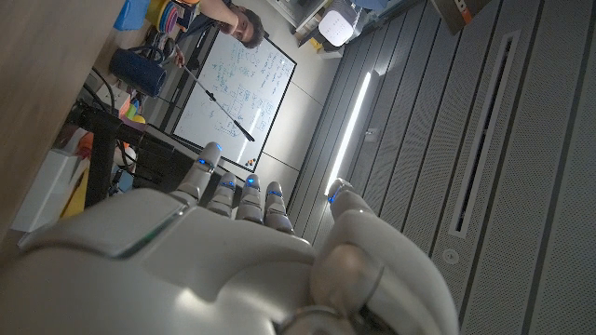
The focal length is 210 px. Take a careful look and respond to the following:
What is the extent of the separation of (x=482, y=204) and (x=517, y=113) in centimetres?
45.3

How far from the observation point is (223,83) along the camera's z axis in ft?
5.747

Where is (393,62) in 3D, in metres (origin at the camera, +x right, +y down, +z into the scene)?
(0.868, -0.886, 1.801)

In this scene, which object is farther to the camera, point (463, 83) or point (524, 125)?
point (463, 83)

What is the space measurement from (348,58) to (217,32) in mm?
1429

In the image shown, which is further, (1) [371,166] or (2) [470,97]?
(1) [371,166]

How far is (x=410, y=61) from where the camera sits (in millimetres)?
1661

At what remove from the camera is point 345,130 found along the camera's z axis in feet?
6.704

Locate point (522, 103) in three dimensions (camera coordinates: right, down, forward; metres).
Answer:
(1.137, -0.316, 1.026)

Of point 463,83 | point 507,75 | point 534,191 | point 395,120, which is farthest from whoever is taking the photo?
point 395,120

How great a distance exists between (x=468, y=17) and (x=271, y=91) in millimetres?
1471

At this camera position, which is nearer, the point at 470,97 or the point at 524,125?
the point at 524,125

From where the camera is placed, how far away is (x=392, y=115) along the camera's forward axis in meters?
1.649

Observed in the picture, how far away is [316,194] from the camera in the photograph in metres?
2.102

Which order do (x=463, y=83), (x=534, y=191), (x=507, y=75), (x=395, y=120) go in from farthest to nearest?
(x=395, y=120)
(x=463, y=83)
(x=507, y=75)
(x=534, y=191)

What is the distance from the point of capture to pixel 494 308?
2.978 ft

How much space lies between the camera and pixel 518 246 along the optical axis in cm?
90.3

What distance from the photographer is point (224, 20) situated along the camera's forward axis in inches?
41.88

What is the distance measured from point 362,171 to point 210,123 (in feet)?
4.387

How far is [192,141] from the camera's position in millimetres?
1706

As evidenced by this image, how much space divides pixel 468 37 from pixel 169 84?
212.1 centimetres

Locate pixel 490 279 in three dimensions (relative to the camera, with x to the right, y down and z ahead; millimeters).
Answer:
(897, 452, 943)

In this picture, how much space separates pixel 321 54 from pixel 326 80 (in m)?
0.262
